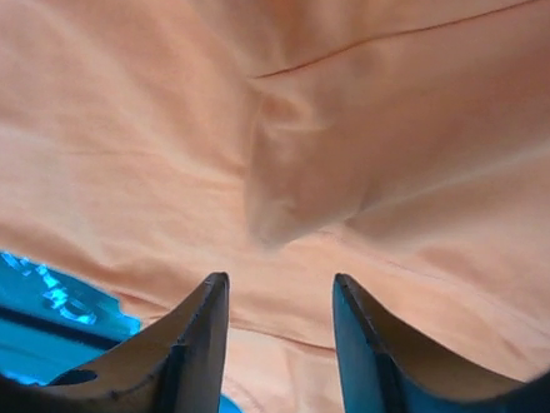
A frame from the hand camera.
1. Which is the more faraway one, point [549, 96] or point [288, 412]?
Point [288, 412].
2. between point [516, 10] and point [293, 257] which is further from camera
Point [293, 257] is the more distant one.
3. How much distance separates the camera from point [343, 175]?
It's roughly 155 millimeters from the lens.
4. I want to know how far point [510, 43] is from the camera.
Its depth is about 123 millimeters.
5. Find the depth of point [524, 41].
Looks like 122 millimeters.
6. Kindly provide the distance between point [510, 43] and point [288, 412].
Roughly 300 millimeters in a straight line.
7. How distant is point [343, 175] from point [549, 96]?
I'd say 61 millimeters.
